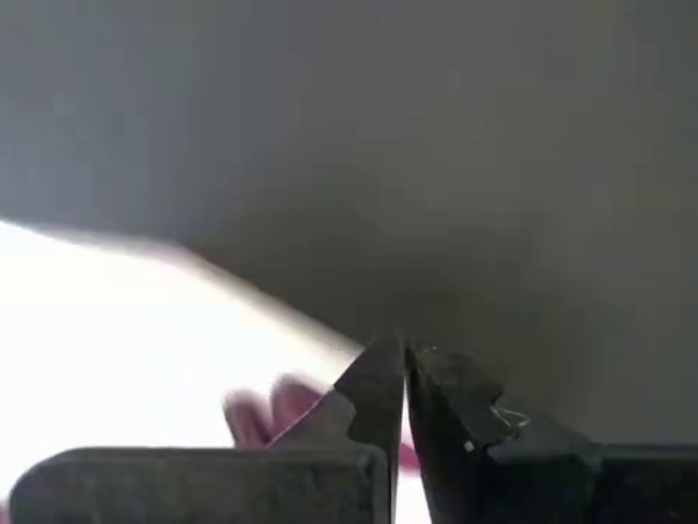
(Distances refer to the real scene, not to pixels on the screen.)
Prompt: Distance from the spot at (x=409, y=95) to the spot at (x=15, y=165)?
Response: Roughly 0.148 meters.

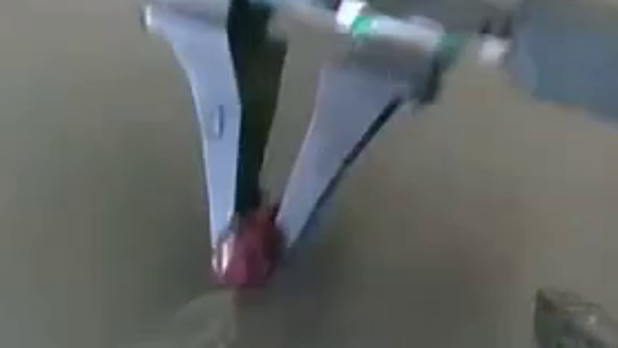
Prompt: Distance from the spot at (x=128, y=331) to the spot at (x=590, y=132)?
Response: Roughly 0.195 meters.

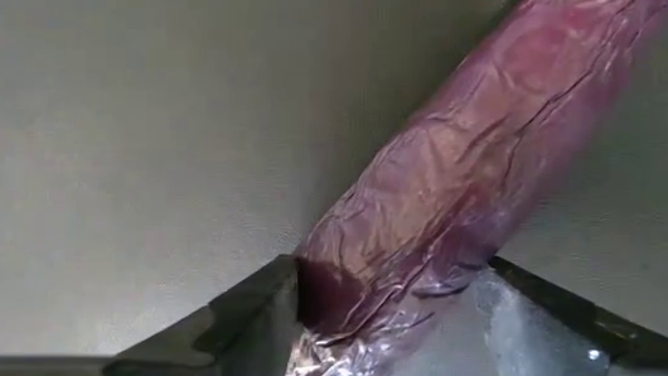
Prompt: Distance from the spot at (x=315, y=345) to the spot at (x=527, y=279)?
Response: Roughly 0.053 meters.

